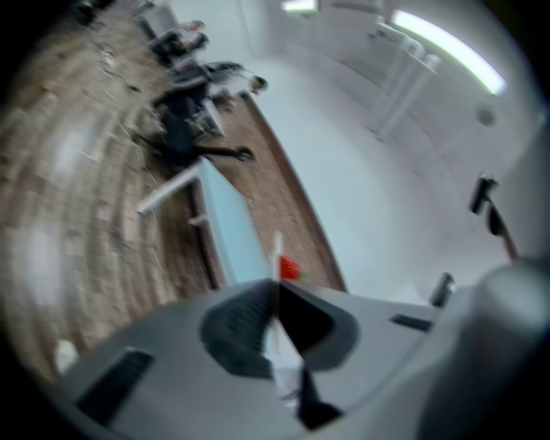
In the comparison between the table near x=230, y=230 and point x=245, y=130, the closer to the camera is the table near x=230, y=230.
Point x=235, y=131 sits 5.7 ft from the camera.
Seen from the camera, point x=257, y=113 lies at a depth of 5.9 ft.
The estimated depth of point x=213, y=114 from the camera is 4.8 ft.
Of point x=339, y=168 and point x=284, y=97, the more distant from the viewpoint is point x=284, y=97.
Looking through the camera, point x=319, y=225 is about 4.4 ft away.
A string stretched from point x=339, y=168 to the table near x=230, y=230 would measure 4.3 ft.
